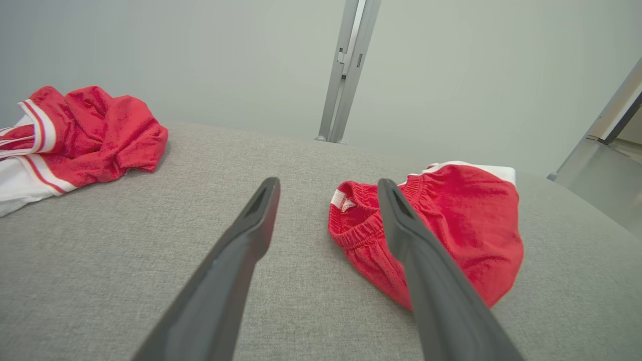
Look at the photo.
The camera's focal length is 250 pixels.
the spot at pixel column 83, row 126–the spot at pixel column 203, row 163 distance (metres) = 0.133
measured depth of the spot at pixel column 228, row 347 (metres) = 0.060
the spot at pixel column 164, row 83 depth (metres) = 0.656
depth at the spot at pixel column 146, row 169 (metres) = 0.277
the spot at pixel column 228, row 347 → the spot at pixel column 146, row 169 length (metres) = 0.285
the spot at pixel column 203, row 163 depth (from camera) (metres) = 0.314
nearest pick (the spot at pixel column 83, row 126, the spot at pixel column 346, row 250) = spot at pixel column 346, row 250
